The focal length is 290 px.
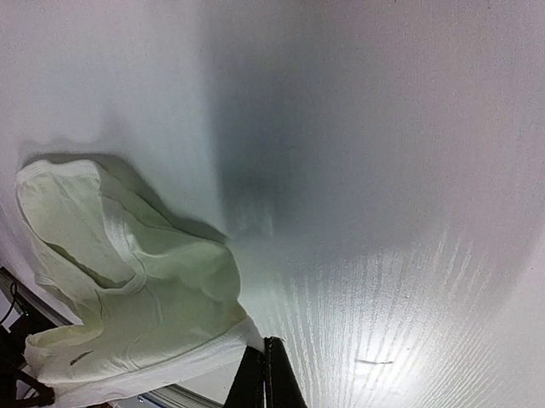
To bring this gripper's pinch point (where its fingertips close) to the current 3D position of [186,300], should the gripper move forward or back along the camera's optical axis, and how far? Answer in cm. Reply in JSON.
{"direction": "forward", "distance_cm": 2.4}

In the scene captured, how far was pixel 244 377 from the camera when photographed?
6.9cm

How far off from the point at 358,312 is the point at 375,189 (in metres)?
0.054

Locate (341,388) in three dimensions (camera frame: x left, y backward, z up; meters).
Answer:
(-0.043, -0.141, -0.105)

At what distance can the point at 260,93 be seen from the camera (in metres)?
0.078

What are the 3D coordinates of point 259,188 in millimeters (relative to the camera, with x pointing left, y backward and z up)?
(2, -95, 5)

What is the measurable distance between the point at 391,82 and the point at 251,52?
0.125 feet

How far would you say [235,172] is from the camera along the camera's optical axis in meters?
0.095

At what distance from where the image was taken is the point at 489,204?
0.219 feet

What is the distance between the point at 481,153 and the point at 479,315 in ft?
0.210

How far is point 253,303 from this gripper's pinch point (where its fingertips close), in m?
0.035

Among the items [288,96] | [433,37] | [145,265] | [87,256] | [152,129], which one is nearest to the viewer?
[433,37]

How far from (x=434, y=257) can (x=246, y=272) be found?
7.2 cm

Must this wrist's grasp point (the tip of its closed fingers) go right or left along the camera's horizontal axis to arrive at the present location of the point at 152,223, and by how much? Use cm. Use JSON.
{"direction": "left", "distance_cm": 4.8}

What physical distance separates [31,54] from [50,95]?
0.100ft

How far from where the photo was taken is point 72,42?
0.094 m

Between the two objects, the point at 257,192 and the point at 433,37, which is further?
the point at 257,192

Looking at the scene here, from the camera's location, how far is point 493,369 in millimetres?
94

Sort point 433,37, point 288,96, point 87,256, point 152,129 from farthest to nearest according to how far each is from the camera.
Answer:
point 87,256 → point 152,129 → point 288,96 → point 433,37

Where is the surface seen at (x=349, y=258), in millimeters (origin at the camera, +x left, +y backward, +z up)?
(-28, -95, -18)

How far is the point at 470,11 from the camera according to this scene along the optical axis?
4.6 centimetres

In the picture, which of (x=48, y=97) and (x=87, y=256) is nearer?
(x=48, y=97)

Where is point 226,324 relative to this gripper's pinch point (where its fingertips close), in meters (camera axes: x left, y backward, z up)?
(0.014, -0.007, 0.008)

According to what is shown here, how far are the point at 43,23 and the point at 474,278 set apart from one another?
213mm

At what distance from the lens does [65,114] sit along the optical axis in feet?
0.383

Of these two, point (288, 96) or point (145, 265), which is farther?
point (145, 265)

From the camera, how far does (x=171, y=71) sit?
0.085 meters
